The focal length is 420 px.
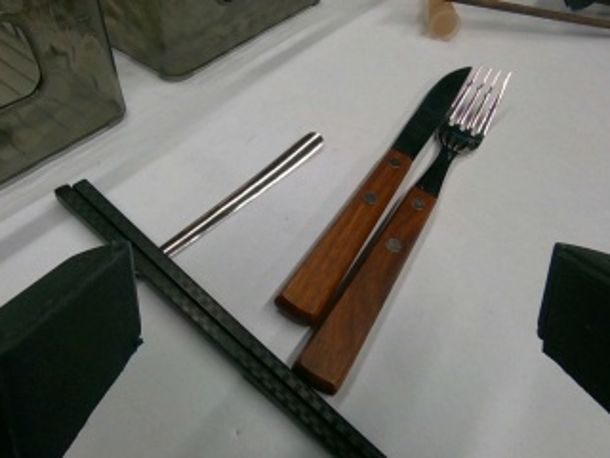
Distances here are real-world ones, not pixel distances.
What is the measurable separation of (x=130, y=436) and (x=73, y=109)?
5.21 inches

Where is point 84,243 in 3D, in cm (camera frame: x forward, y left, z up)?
(15.7, 8.4, -0.5)

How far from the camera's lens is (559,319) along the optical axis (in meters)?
0.08

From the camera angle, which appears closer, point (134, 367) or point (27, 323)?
point (27, 323)

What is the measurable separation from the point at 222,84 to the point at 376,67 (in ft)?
0.32

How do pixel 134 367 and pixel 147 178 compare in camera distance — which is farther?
pixel 147 178

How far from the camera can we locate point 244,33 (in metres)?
0.25

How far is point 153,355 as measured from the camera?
0.14 meters

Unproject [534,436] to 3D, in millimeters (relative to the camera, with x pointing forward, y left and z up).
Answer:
(135, -75, -68)

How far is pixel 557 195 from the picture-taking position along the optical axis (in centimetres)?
20.7

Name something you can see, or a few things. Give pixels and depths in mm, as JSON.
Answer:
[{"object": "steel handle", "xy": [244, 193], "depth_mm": 181}, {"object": "fork", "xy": [403, 249], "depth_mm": 162}, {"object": "wooden-handled knife", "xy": [368, 205], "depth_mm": 174}]

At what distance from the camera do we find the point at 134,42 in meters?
0.22

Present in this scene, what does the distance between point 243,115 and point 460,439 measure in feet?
0.56

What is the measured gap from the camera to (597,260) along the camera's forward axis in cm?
7.6

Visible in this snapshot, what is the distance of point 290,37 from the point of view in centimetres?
26.5

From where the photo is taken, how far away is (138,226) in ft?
0.54

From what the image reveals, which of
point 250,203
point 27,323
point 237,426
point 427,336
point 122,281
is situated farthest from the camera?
point 250,203

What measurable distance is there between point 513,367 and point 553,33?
287mm
